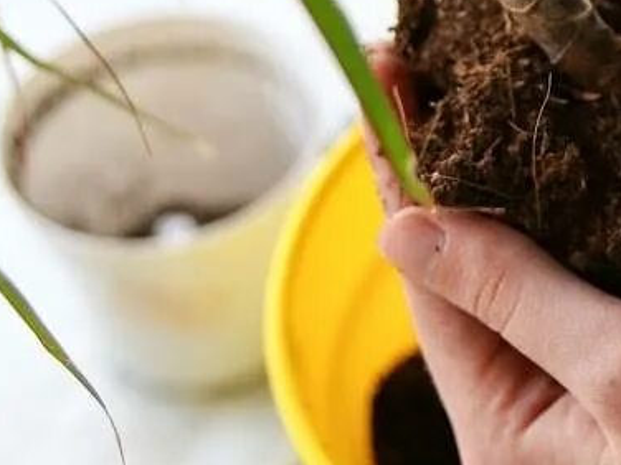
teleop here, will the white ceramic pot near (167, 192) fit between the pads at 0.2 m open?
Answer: yes
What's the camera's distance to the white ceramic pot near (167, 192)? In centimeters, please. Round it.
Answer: 79 cm
